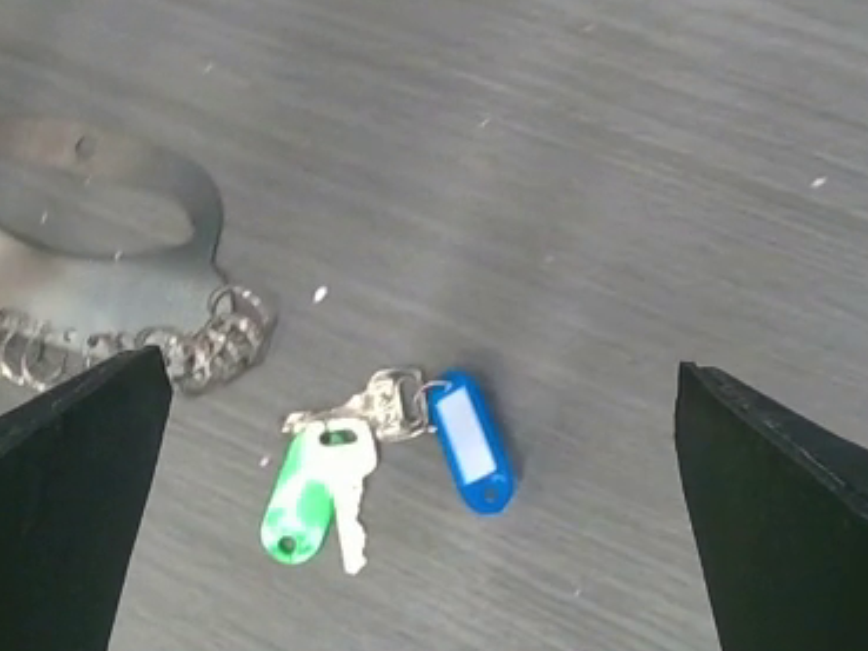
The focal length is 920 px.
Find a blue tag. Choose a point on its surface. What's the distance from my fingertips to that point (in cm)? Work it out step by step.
Where the fingertips would meet: at (414, 383), depth ≈ 14.9 cm
Blue tag: at (483, 473), depth ≈ 29.7 cm
Ahead = object depth − fingertip depth = 29.7 − 14.9 = 14.8 cm
Right of the fingertips ≈ 1.9 cm
Down from the fingertips ≈ 4.7 cm
Distance = √(ahead² + right² + down²) = √(14.8² + 1.9² + 4.7²) = 15.6 cm
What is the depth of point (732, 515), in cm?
12.2
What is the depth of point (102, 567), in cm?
12.4
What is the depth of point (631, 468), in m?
0.302
